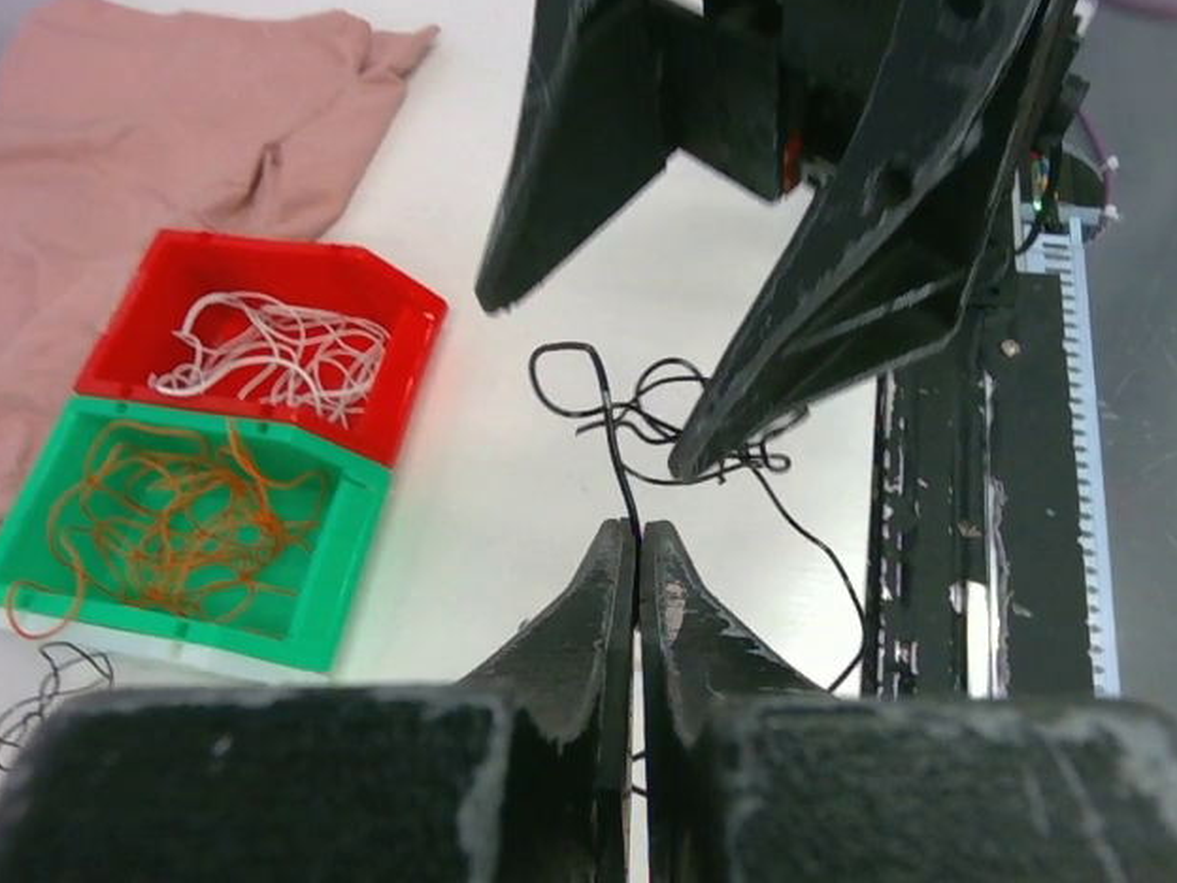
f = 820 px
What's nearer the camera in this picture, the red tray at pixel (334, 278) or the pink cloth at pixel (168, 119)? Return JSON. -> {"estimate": "red tray"}
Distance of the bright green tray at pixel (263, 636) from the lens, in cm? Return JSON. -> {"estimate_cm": 41.4}
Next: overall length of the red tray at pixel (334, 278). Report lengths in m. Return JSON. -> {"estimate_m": 0.182}
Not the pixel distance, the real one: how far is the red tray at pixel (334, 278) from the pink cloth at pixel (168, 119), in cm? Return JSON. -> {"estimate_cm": 26.2}
